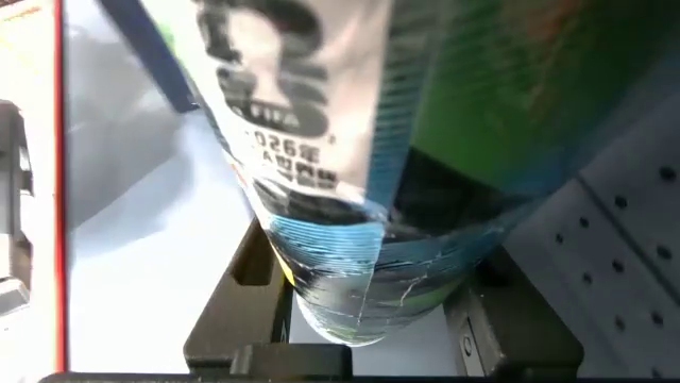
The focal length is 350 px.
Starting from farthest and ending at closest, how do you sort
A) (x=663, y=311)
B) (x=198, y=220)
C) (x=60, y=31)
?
(x=60, y=31) > (x=198, y=220) > (x=663, y=311)

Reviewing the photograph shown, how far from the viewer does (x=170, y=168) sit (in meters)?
0.249

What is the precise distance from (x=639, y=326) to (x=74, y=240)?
33.5cm

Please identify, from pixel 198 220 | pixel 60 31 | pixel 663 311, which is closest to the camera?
pixel 663 311

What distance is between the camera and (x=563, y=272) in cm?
19.3

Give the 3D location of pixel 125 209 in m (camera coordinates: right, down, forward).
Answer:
(-0.149, 0.012, 0.240)

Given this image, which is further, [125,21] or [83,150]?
[83,150]

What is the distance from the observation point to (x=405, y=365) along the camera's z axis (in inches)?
7.19

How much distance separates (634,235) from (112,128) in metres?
0.341

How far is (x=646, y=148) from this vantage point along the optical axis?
0.446 ft

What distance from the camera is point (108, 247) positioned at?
0.230 metres

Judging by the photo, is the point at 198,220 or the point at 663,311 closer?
the point at 663,311

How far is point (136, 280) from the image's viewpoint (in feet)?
0.715

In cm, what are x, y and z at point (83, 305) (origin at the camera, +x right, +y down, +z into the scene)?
(-16.1, 7.1, 21.7)

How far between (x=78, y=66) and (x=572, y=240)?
1.335 feet

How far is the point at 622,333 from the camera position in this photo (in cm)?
17.4

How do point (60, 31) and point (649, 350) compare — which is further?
point (60, 31)

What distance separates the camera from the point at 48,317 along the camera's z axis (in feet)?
0.716

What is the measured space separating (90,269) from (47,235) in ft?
0.158

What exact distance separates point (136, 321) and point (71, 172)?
13.4 centimetres

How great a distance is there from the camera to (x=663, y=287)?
0.497 feet

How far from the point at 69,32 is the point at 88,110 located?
4.46 inches

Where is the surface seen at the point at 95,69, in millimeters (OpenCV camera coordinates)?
(-216, -109, 304)
